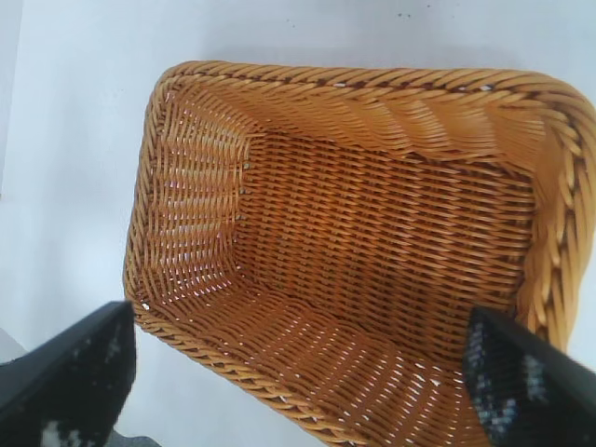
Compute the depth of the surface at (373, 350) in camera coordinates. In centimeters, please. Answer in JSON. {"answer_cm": 30.1}
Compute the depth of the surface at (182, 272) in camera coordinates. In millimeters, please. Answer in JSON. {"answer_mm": 369}
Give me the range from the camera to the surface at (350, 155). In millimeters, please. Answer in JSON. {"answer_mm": 324}
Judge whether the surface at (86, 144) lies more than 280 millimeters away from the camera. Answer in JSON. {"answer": true}
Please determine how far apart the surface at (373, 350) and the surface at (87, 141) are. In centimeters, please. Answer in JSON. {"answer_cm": 42.0}
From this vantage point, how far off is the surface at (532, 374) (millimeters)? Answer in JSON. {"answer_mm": 91}
